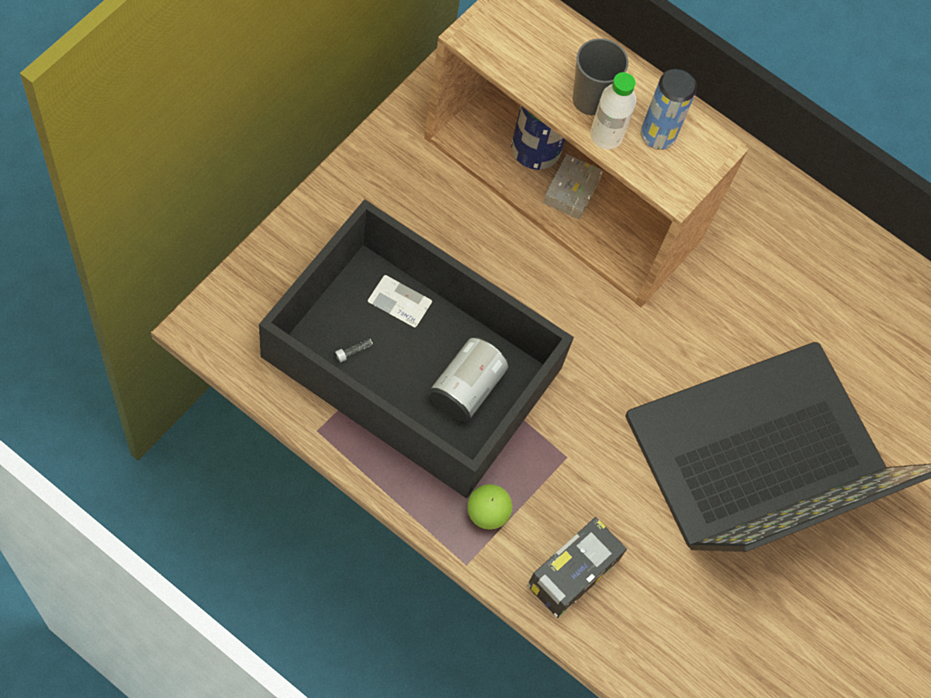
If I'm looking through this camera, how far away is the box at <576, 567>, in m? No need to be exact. 2.2 metres
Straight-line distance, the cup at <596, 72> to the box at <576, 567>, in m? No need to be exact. 0.7 metres
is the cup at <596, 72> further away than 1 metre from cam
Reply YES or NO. YES
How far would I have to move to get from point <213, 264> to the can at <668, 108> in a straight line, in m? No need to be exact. 1.0 metres
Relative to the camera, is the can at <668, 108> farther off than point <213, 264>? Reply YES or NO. NO
